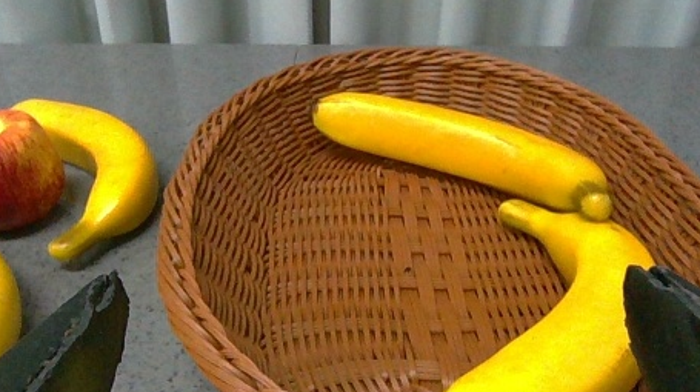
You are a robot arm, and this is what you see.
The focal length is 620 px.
Prompt: In this photo, would you say the curved banana at (553, 369) is down or up from the straight banana at (454, 145)?
Response: Down.

Prompt: If someone dragged the straight banana at (454, 145) to the curved banana at (553, 369), would that drag bring the object closer to the camera or farther from it?
Response: Closer.

Prompt: I'm curious, is the straight banana at (454, 145) narrower than 2 cm?
Response: No.

